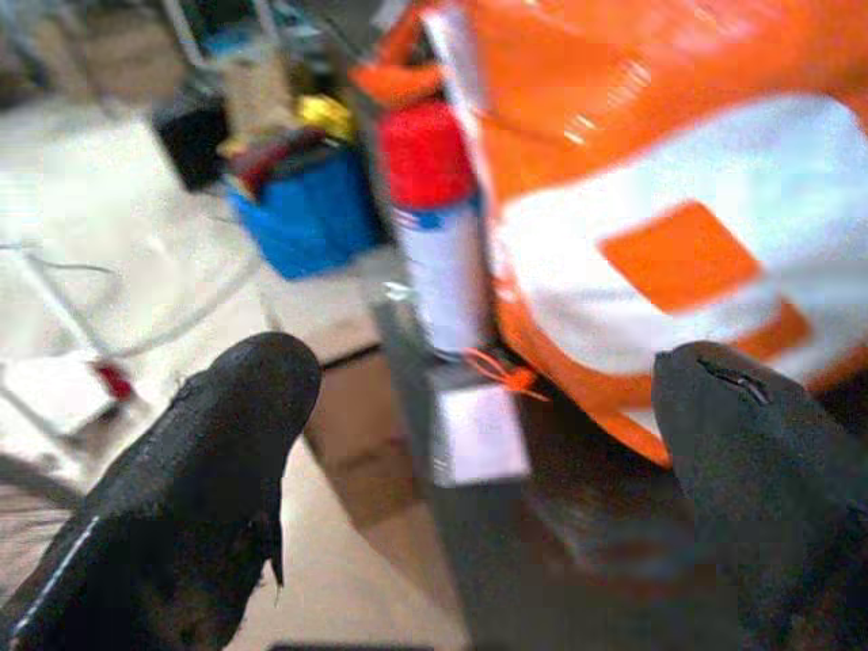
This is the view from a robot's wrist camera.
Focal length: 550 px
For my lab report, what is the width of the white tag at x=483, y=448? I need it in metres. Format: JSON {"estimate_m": 0.056}
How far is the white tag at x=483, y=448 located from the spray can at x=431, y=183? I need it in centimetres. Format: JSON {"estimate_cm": 18.1}
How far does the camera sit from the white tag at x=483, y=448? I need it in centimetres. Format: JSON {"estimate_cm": 38.1}
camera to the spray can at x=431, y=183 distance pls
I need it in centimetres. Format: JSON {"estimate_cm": 33.9}
